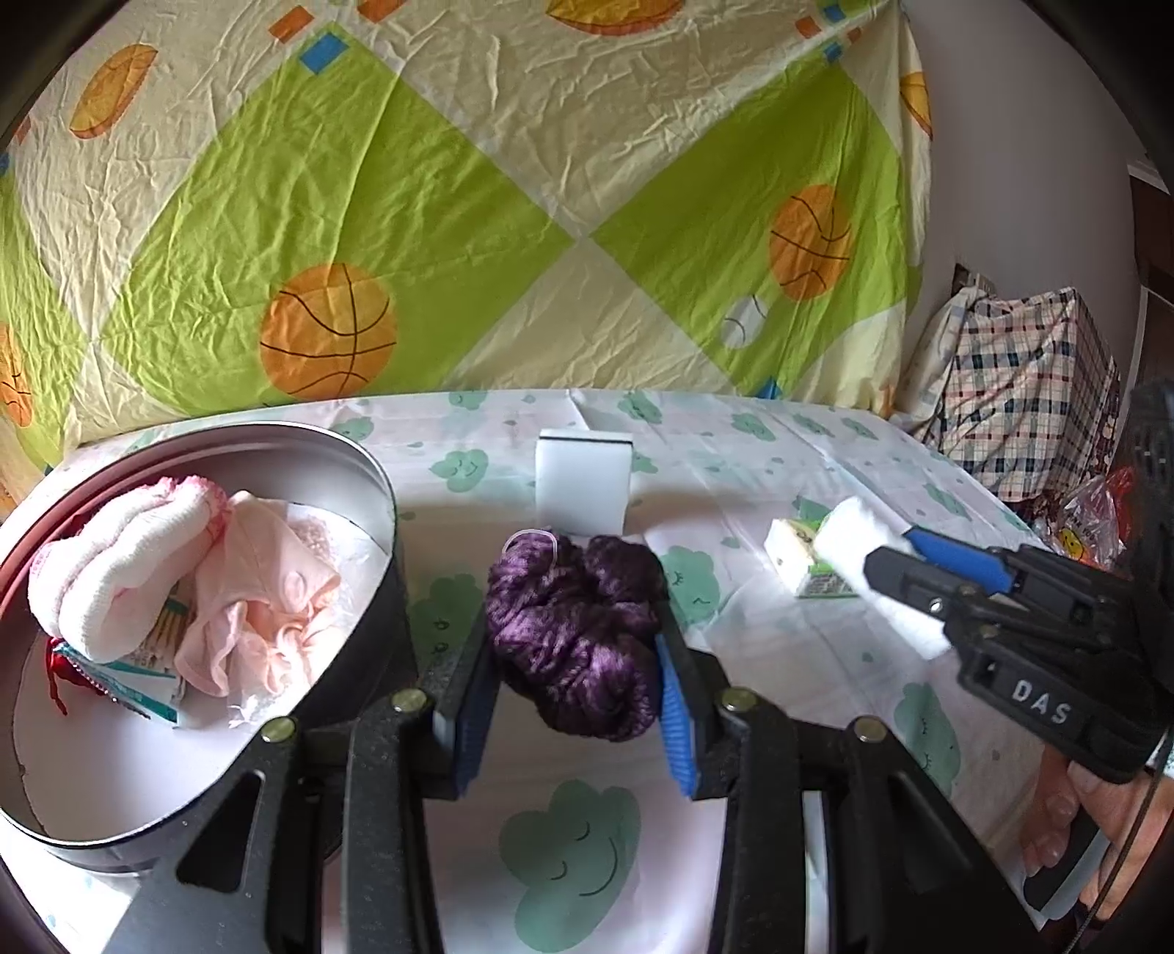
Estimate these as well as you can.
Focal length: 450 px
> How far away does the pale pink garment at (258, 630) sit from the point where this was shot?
about 12 centimeters
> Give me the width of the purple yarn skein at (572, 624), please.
about 4 centimeters
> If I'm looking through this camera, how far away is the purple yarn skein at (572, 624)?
about 10 centimeters
